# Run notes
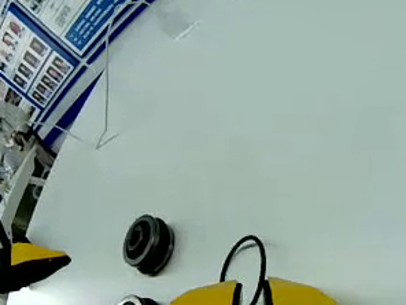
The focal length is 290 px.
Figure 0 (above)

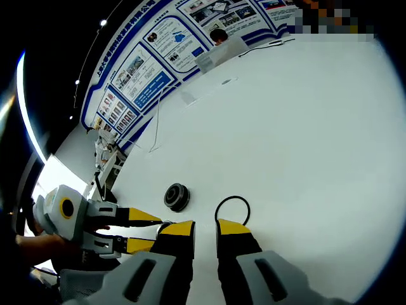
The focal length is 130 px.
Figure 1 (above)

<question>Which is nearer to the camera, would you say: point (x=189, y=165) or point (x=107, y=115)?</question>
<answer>point (x=189, y=165)</answer>
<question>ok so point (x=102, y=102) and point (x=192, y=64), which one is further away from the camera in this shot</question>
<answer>point (x=102, y=102)</answer>
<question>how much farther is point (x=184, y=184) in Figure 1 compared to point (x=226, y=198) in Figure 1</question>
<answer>0.070 metres</answer>
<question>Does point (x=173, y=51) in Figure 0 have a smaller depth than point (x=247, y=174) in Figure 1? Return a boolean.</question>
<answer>false</answer>
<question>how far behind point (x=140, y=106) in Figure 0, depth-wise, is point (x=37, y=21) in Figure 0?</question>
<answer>1.877 metres</answer>
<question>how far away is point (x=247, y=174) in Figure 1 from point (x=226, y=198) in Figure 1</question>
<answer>0.040 metres</answer>
